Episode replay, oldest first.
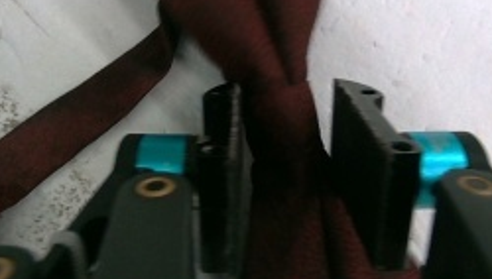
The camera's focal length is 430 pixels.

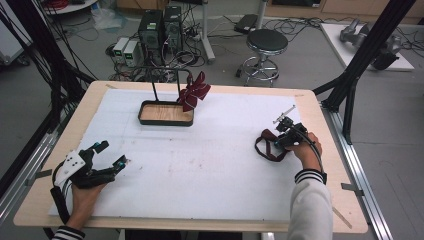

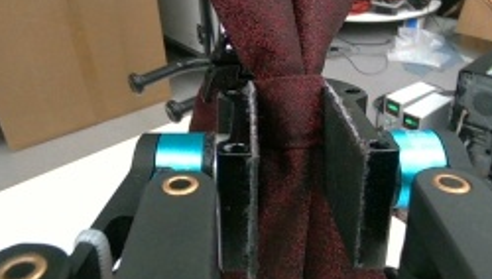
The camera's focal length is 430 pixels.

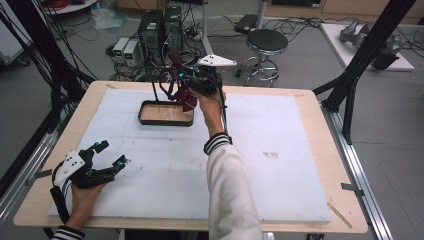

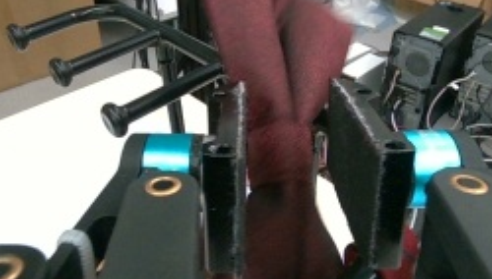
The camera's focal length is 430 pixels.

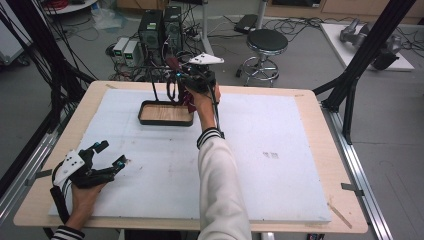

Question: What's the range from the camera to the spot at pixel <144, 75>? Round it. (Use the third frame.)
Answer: approximately 0.25 m

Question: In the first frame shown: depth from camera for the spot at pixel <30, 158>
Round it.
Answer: approximately 0.10 m

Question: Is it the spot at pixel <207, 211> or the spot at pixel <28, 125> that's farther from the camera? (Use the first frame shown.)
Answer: the spot at pixel <28, 125>

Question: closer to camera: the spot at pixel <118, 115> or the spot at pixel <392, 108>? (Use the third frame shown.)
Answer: the spot at pixel <392, 108>

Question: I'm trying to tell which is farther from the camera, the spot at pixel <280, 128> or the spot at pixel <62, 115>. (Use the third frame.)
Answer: the spot at pixel <62, 115>

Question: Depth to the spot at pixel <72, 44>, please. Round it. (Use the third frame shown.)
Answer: approximately 1.72 m

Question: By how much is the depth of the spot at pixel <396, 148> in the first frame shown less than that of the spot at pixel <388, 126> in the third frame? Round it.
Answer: 1.56 m

